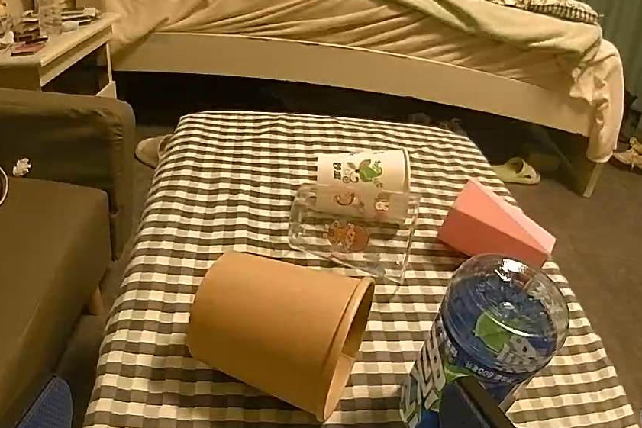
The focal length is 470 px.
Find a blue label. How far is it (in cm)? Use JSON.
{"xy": [488, 344], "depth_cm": 20.5}
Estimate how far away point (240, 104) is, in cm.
169.1
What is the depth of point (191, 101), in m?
1.68
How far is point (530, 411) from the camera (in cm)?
27.6
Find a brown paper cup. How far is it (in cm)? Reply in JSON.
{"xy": [282, 327], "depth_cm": 24.2}
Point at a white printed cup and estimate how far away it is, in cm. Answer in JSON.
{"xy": [364, 172], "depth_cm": 39.8}
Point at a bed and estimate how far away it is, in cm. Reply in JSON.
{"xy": [348, 15], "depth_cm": 131.3}
